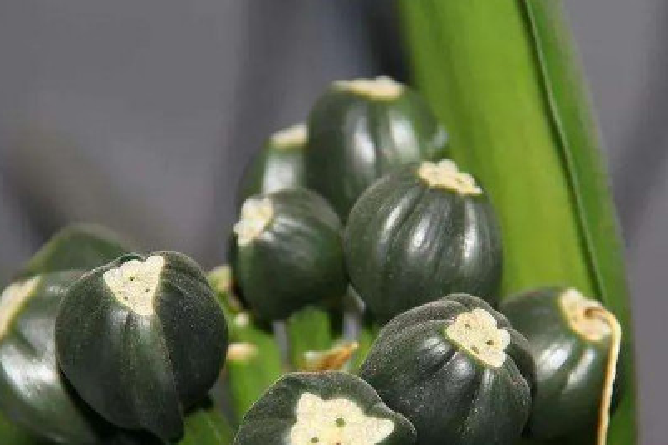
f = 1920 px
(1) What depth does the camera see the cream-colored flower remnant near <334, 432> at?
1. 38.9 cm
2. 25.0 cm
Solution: 2
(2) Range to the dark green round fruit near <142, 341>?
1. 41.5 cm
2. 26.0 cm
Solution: 2
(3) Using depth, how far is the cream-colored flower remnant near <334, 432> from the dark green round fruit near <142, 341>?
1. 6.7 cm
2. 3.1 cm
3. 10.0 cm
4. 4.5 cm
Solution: 2
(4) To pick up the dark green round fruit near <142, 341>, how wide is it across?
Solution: 2.4 cm
